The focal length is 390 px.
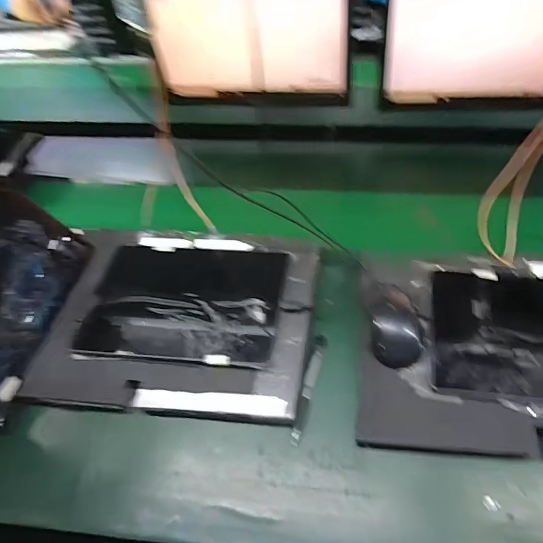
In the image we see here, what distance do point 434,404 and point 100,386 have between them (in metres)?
0.39

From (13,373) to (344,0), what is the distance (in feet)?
2.28

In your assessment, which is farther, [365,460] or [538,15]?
[538,15]

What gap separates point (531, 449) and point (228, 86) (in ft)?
2.43

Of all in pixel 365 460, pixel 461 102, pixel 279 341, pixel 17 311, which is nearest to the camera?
pixel 365 460

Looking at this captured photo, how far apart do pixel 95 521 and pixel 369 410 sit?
31.1cm

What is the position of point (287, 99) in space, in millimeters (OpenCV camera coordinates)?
(37, -327, 764)

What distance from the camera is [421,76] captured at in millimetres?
666

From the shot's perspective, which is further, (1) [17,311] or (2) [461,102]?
(2) [461,102]

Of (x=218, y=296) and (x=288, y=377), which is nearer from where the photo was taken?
(x=288, y=377)

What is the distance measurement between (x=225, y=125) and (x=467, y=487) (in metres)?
0.73

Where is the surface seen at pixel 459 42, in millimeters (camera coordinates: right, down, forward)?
(306, -369, 615)

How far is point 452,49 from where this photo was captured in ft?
2.05

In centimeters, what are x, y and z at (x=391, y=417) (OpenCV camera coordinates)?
(13.7, 16.4, 42.2)

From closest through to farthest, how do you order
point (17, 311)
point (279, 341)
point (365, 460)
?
point (365, 460) → point (279, 341) → point (17, 311)

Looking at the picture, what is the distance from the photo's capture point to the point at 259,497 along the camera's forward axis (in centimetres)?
40.6

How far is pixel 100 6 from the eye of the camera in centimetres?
107.4

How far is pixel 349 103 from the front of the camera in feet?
2.43

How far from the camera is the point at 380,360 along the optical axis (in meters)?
0.44

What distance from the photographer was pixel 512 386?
0.40 metres

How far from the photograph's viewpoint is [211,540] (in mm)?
393

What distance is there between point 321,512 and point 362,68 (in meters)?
0.68

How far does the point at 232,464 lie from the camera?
430 millimetres
